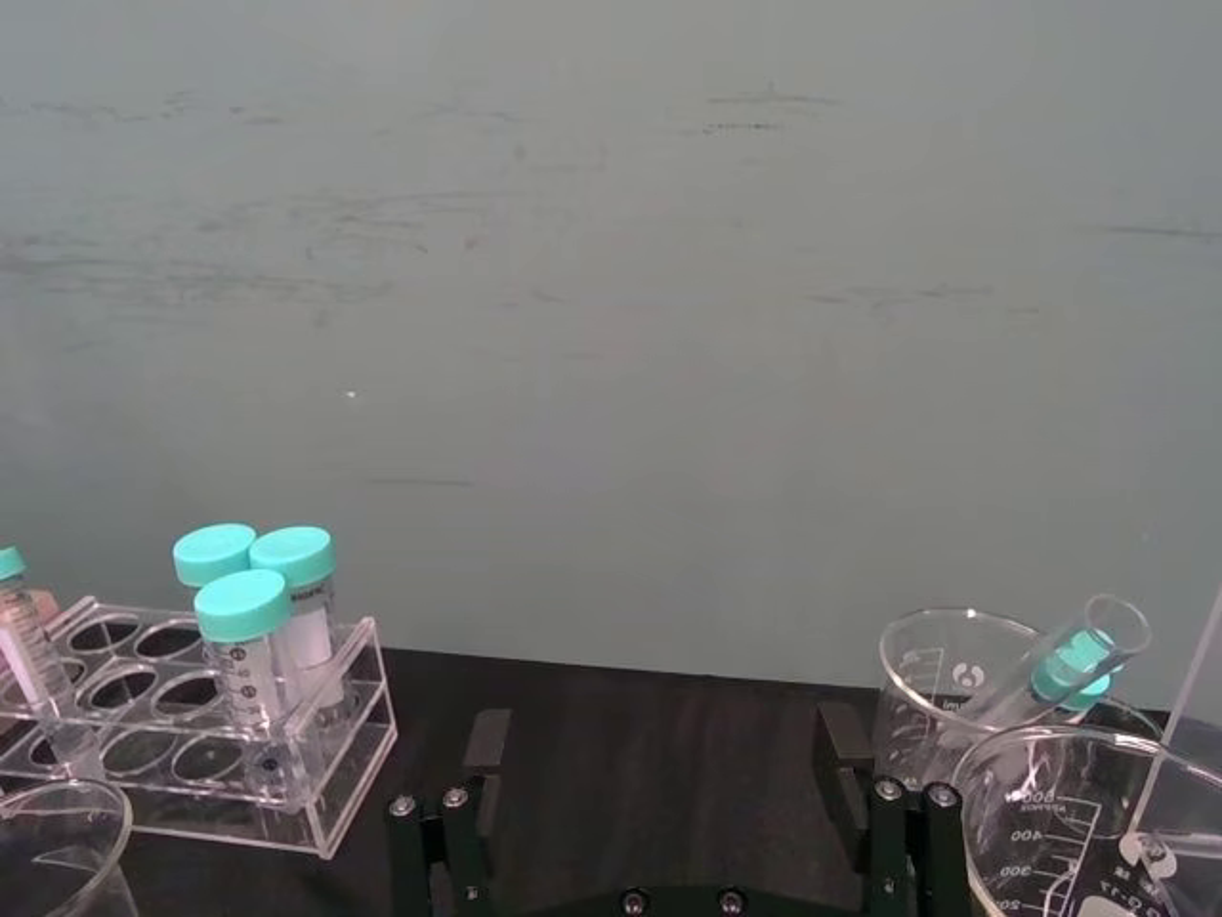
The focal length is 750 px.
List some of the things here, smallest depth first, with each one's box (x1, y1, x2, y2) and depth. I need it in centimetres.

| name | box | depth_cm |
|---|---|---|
| tube with teal cap | [959, 594, 1151, 730] | 26.0 |
| tube with teal cap | [195, 569, 300, 732] | 28.1 |
| tube with teal cap | [250, 525, 344, 722] | 31.3 |
| tube with teal cap | [172, 523, 256, 588] | 31.4 |
| glass beaker | [873, 608, 1041, 789] | 32.7 |
| clear acrylic tube rack | [0, 598, 397, 860] | 39.3 |

